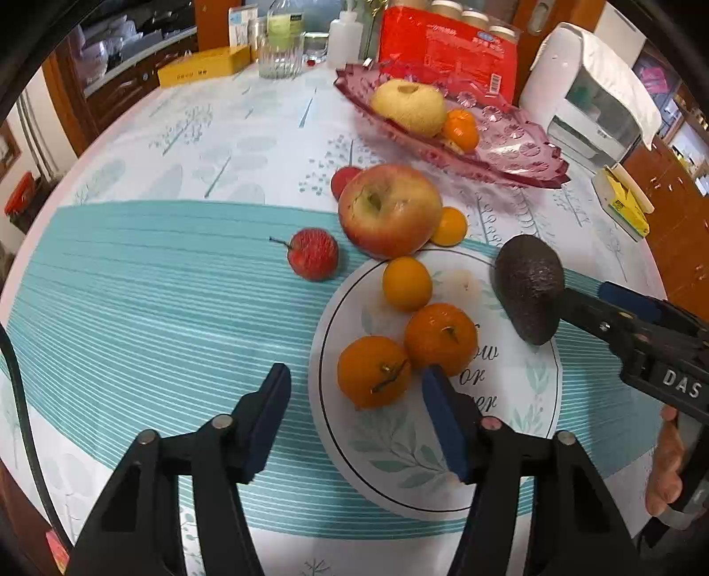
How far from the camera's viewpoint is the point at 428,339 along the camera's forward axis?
142mm

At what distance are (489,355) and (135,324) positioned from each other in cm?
26.0

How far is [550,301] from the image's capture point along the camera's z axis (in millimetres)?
153

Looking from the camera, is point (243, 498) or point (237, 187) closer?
point (243, 498)

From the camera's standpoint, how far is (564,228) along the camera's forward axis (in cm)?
26.1

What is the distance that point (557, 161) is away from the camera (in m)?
0.215

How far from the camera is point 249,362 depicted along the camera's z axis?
0.156 meters

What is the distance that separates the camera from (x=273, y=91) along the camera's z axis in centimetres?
30.9

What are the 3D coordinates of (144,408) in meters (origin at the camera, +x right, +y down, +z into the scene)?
(-0.137, 0.071, 0.130)

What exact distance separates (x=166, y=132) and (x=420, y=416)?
429 millimetres

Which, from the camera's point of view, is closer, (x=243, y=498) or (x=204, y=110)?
(x=243, y=498)

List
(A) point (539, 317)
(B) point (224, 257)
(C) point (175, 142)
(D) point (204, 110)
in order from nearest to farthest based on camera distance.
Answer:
(A) point (539, 317)
(B) point (224, 257)
(C) point (175, 142)
(D) point (204, 110)

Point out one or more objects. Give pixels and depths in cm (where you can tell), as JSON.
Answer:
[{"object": "small yellow fruit", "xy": [407, 284], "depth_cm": 16.1}, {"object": "yellow box", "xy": [204, 67]}, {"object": "red lychee", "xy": [313, 259], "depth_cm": 16.0}, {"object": "white plate", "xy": [523, 399], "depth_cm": 16.6}, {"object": "red-yellow apple", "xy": [390, 208], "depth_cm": 14.8}]

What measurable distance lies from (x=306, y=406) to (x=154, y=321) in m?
0.122

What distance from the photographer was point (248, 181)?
0.713ft

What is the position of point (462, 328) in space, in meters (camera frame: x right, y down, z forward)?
(0.061, 0.015, 0.143)

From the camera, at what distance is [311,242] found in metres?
0.161

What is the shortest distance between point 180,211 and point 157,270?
0.201ft
